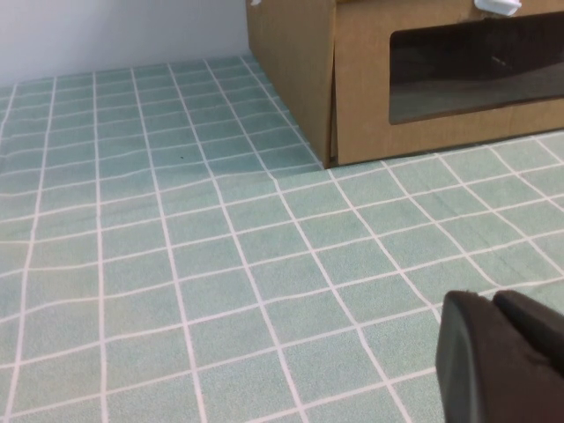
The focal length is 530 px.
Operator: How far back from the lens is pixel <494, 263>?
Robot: About 34.0 centimeters
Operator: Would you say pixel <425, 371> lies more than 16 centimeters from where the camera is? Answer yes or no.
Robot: Yes
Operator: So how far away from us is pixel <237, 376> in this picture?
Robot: About 27.6 centimeters
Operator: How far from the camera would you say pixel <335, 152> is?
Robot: About 43.8 centimeters
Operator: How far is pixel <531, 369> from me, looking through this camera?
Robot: About 8.5 centimeters
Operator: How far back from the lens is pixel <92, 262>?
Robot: About 35.4 centimeters
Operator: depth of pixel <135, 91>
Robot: About 59.2 centimeters
